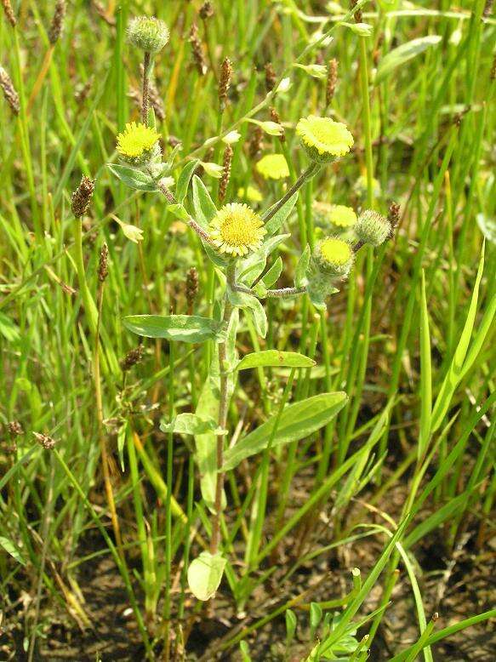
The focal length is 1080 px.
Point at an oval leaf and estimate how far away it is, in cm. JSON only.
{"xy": [288, 425], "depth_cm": 31.0}
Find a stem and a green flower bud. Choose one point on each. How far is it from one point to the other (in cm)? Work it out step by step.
Stem: pixel (220, 421), depth ≈ 31.1 cm
Green flower bud: pixel (148, 33), depth ≈ 28.4 cm
Difference across the image ≈ 10.6 cm
Depth difference = 31.1 - 28.4 = 2.7 cm
Total distance = sqrt(difference across the image^2 + depth difference^2) = sqrt(10.6^2 + 2.7^2) = 10.9 cm
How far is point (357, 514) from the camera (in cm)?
36.0
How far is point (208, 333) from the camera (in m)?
0.291
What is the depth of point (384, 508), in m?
0.374
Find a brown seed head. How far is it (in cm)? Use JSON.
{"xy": [225, 173], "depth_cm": 29.6}
